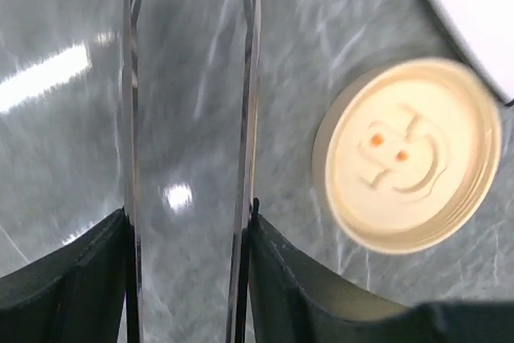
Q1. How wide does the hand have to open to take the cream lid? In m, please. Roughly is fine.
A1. 0.11 m

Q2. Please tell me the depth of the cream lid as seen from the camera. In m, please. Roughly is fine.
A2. 0.25 m

